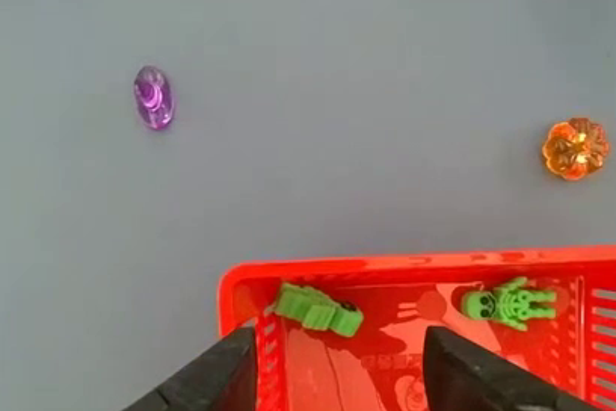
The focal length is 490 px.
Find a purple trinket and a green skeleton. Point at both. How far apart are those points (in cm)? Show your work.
Purple trinket: at (151, 86), depth ~ 19.2 cm
Green skeleton: at (506, 305), depth ~ 18.8 cm
Gap across the image ~ 16.3 cm
Depth gap = 19.2 - 18.8 = 0.4 cm
Total distance = sqrt(gap across the image**2 + depth gap**2) = sqrt(16.3**2 + 0.4**2) = 16.3 cm
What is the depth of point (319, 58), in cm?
19.7
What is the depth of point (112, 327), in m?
0.205
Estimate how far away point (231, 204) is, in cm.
20.1
